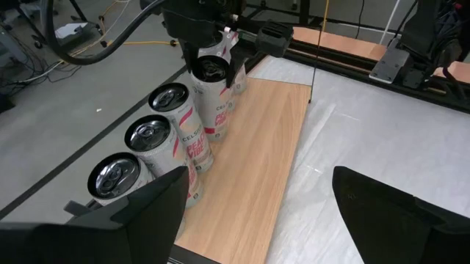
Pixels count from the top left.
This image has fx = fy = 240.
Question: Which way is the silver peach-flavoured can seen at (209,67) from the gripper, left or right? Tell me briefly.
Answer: Left, judging by the image.

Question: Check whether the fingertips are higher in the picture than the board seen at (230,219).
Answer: Yes.

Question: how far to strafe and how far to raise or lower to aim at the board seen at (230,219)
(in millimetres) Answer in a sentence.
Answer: The offset is 20 mm to the left and 184 mm down.

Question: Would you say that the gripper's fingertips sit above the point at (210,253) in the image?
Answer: Yes.

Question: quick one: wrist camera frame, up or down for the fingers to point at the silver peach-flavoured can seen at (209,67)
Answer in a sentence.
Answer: Shift up.

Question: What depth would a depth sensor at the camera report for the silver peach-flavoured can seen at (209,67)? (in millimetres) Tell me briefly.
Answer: Around 333 mm.

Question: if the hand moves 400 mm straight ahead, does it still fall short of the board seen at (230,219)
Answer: No

